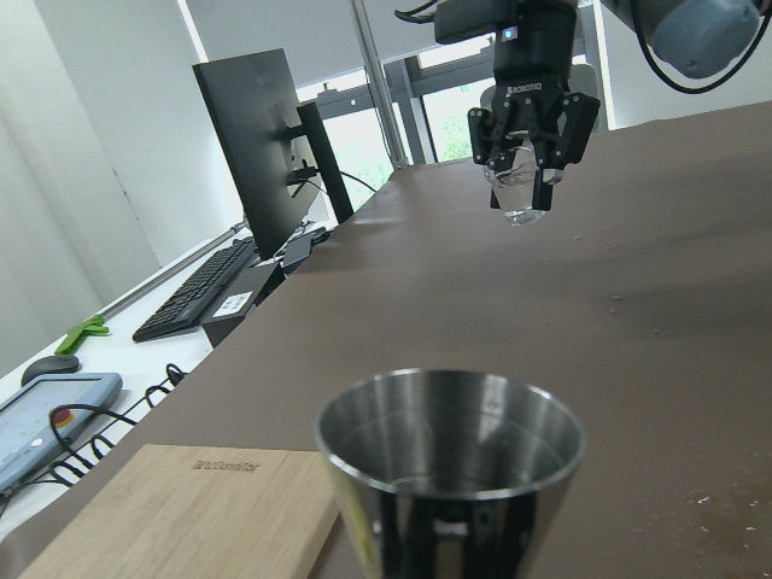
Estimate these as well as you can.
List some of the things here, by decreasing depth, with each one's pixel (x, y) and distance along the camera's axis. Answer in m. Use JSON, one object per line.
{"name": "black keyboard", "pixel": [183, 310], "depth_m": 1.139}
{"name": "black computer mouse", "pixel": [56, 363], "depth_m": 1.072}
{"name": "black computer monitor", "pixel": [275, 150], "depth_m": 1.066}
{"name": "black box", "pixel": [247, 291], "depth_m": 1.034}
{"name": "wooden cutting board", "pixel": [170, 512], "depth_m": 0.458}
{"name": "metal cup", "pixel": [444, 474], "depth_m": 0.200}

